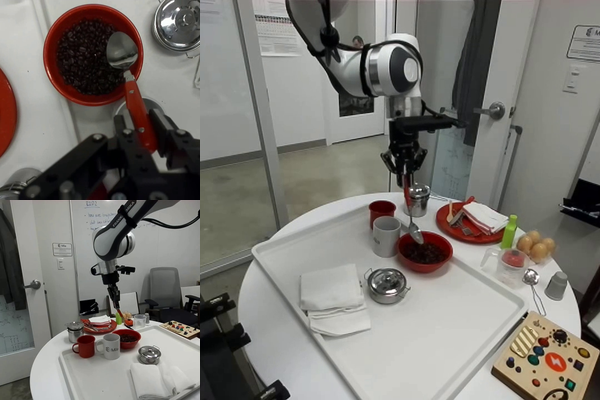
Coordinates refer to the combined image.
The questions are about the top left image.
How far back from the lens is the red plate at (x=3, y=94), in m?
0.386 m

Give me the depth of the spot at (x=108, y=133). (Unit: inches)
16.1 in

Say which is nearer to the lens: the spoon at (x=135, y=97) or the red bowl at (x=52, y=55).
the spoon

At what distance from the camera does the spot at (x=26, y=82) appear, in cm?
39.6 cm

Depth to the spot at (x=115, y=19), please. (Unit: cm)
32.5 cm

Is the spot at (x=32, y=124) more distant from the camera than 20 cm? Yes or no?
yes

